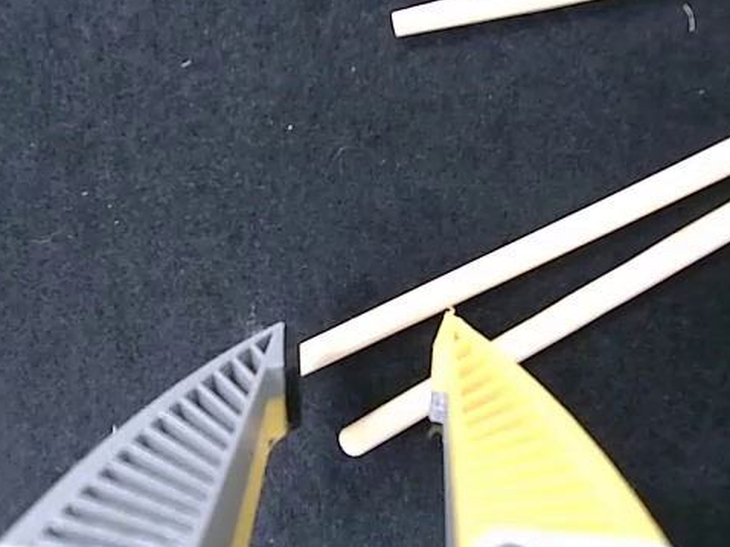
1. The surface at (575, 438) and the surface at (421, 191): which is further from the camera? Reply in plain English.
My answer is the surface at (421, 191).
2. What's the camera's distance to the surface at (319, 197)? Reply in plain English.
The surface at (319, 197) sits about 133 millimeters away.
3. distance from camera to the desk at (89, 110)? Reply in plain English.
Around 137 millimeters.
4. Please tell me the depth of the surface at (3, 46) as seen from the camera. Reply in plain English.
The camera is 139 millimeters from the surface at (3, 46).
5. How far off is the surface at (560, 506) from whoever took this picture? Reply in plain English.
It's about 77 millimeters away.
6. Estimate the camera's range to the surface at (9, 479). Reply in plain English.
The surface at (9, 479) sits about 143 millimeters away.
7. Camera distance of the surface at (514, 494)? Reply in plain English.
Its depth is about 79 millimeters.
